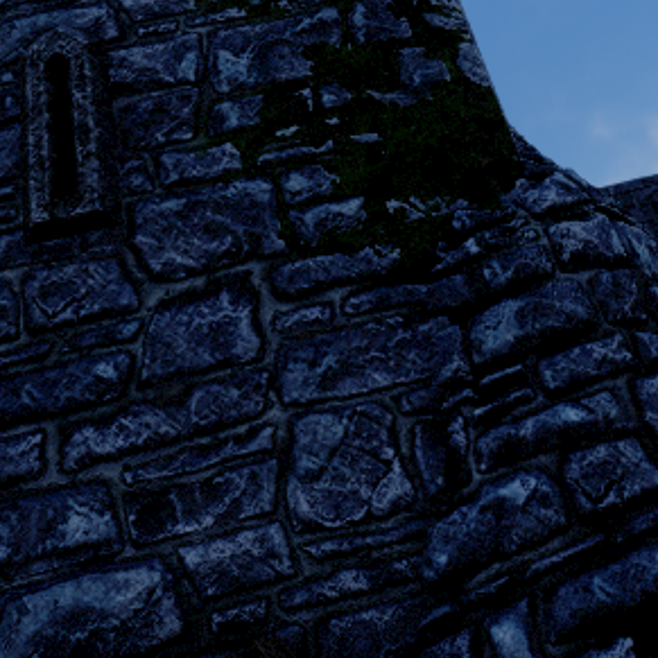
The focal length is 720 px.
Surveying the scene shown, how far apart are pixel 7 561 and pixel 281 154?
334cm

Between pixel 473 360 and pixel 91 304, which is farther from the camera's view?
pixel 91 304

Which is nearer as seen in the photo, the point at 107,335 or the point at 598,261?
the point at 598,261

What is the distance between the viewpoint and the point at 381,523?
441 centimetres

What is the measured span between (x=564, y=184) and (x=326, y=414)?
2566 millimetres

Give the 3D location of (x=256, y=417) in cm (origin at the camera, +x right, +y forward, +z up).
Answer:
(-43, 490, -59)

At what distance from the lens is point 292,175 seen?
18.9 feet

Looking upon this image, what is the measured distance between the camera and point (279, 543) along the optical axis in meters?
4.49

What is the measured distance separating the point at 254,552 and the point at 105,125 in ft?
12.0

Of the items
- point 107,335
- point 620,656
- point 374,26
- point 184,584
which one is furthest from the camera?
point 374,26

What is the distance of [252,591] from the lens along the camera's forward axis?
4394 millimetres

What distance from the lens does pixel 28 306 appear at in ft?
18.4

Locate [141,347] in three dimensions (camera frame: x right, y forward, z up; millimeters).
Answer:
(-1218, 5301, -136)

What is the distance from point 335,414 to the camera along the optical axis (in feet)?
15.7

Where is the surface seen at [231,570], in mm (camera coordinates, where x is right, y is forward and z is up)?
(-539, 4475, -1451)

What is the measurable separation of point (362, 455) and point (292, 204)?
81.1 inches

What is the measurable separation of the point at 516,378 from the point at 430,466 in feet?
2.58

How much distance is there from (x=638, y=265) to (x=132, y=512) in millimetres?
3765

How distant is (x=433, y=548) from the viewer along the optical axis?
4.22 m

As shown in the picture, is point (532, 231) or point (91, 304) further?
point (91, 304)

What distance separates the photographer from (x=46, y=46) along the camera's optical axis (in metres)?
6.67

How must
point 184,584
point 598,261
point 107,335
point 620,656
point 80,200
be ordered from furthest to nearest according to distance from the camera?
point 80,200
point 107,335
point 598,261
point 184,584
point 620,656

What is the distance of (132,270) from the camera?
5612mm
